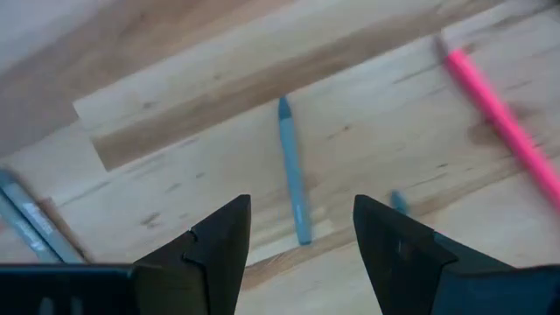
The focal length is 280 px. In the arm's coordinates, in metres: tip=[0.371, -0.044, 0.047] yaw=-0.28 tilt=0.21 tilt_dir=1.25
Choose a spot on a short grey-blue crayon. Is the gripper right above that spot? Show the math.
Short grey-blue crayon: at (293, 175)
Where the gripper would land: (298, 178)
Offset right in the image ≈ -0.004 m
Offset up in the image ≈ 0.002 m
Image right, in the arm's axes = (cos(yaw), sin(yaw)) = (cos(-0.28), sin(-0.28)) = (0.961, -0.276)
Image up, in the arm's axes = (-sin(yaw), cos(yaw)) = (0.276, 0.961)
Move = offset right × image right + offset up × image up = -0.004 × (0.961, -0.276) + 0.002 × (0.276, 0.961) = (-0.003, 0.003) m
Goal = tip + move = (0.371, -0.044) + (-0.003, 0.003) = (0.368, -0.041) m
Distance to move = √((-0.003)² + 0.003²) = 0.004 m
Lined up (within 0.02 m)? 0.004 < 0.02, so yes
